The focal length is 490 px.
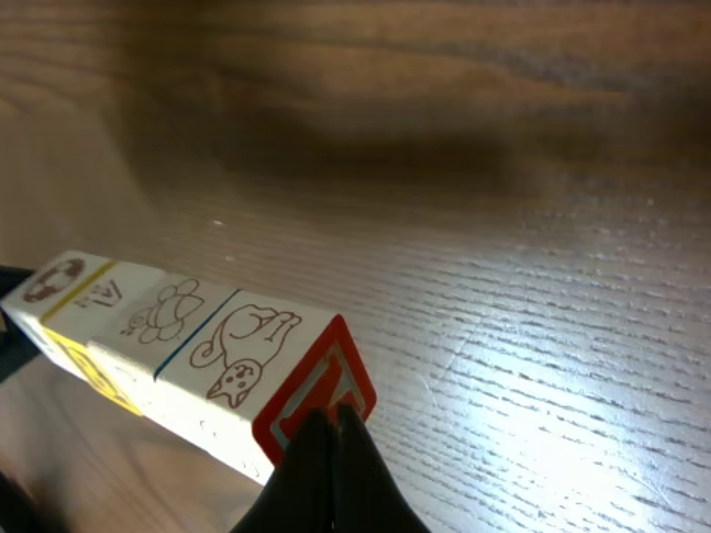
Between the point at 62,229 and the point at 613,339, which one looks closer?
the point at 613,339

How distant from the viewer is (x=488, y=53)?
0.143 meters

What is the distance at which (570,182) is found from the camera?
13.8 centimetres

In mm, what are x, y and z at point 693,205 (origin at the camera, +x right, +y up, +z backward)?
(81, 15, -123)

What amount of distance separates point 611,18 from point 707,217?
0.176 ft

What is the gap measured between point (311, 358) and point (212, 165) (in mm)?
146

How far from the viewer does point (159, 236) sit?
25.3cm

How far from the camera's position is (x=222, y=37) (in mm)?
201

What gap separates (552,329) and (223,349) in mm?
96

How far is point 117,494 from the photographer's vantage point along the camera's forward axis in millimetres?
342

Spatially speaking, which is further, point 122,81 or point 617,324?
point 122,81

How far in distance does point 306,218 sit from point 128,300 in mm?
80

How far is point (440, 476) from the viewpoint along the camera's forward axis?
0.180 meters

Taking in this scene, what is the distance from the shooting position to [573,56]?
13.1 cm

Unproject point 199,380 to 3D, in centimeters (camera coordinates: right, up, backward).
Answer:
(-3.2, -2.4, -9.9)

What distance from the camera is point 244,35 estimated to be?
0.194 m

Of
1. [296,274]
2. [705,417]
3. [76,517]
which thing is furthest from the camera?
[76,517]

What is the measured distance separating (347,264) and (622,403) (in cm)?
9.7

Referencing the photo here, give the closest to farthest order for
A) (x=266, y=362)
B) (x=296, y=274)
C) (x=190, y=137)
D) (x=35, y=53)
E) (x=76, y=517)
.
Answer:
(x=266, y=362) < (x=296, y=274) < (x=190, y=137) < (x=35, y=53) < (x=76, y=517)

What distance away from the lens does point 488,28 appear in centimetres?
14.2

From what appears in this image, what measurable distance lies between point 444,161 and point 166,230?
156mm

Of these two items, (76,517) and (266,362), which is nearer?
(266,362)

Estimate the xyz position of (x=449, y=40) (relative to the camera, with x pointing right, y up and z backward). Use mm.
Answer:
(28, 68, -149)
